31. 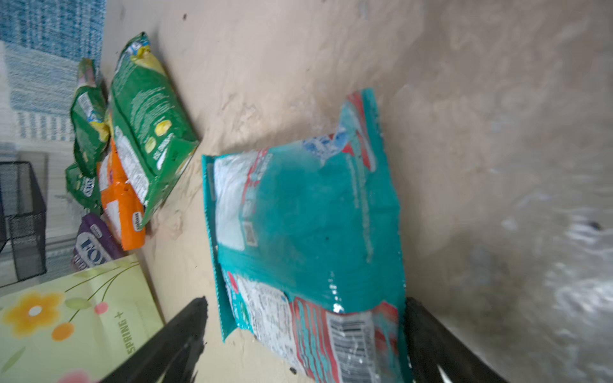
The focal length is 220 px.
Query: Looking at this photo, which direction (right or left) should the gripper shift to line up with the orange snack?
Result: left
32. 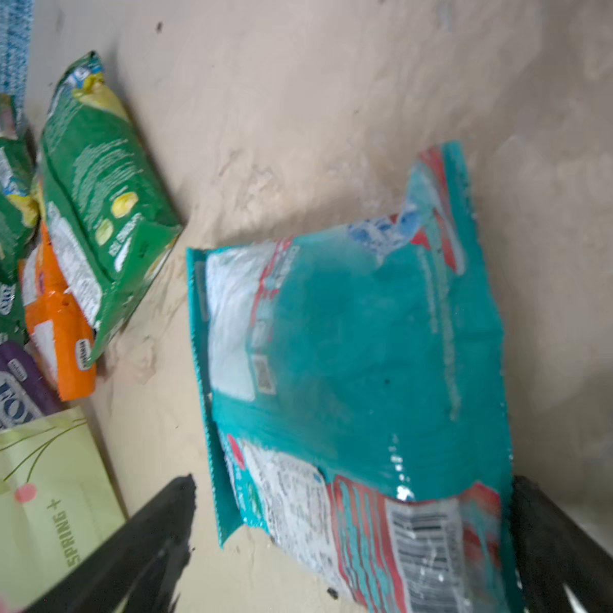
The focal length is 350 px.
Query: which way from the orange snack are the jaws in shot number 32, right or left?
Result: right
